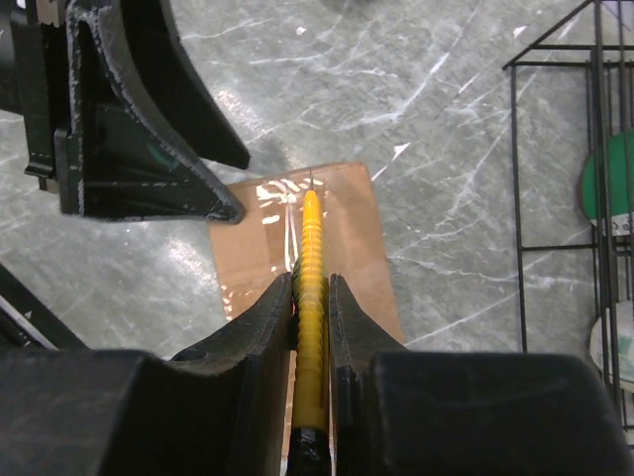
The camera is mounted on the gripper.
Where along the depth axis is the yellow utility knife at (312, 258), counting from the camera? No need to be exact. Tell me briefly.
Close to 15 centimetres.
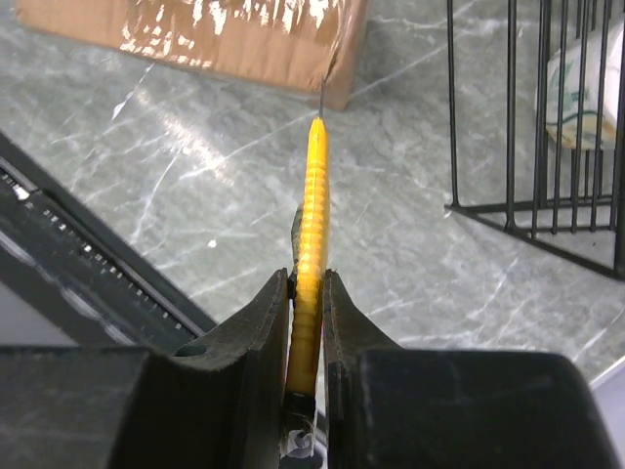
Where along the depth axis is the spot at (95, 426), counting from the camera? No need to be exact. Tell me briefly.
Close to 3 centimetres.
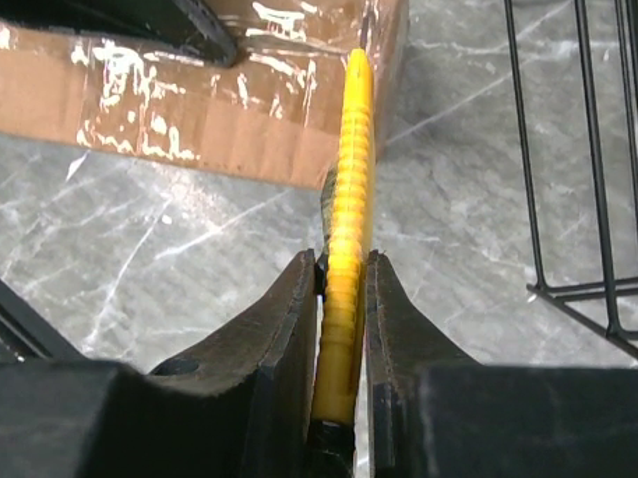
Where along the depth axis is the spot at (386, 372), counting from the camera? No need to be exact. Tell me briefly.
Close to 7 centimetres.
